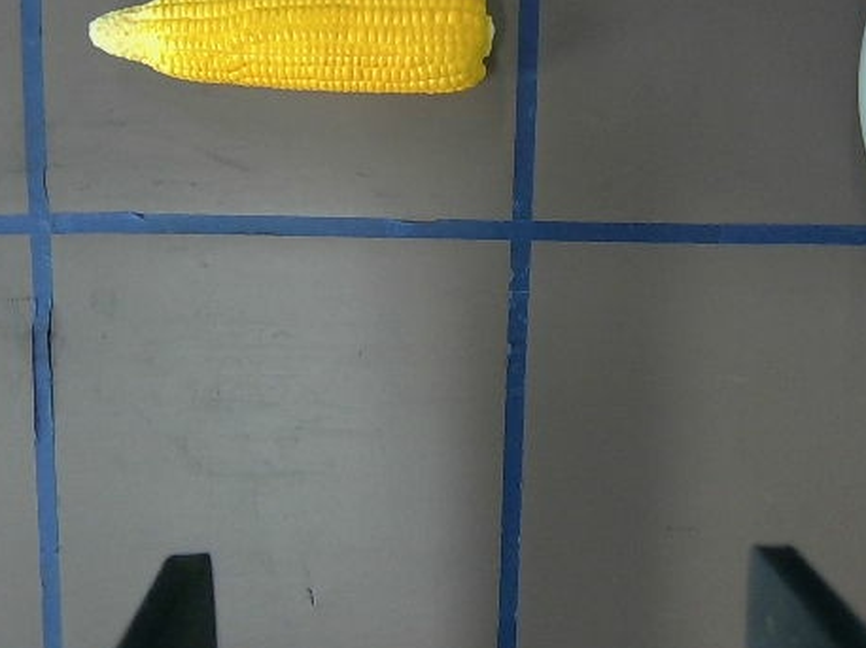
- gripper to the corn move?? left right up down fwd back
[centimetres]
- left 5.8 cm, up 12.8 cm, forward 23.0 cm
